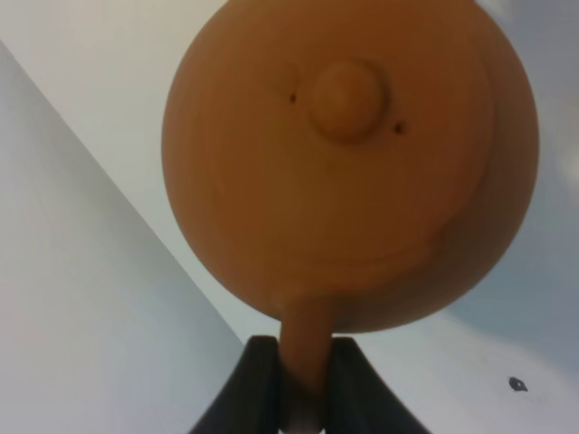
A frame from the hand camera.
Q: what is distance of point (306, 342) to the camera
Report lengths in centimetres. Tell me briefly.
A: From the viewpoint of this photo, point (306, 342) is 10 cm away.
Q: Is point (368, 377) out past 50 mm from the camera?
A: Yes.
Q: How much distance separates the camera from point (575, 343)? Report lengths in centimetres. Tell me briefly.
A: The depth of point (575, 343) is 21 cm.
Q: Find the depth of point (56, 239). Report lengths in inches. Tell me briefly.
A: The distance from the camera to point (56, 239) is 18 in.
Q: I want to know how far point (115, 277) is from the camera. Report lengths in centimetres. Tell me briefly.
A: From the lens, point (115, 277) is about 47 cm away.
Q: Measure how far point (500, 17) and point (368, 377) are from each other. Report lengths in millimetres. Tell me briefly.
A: The straight-line distance between point (500, 17) and point (368, 377) is 129 mm.
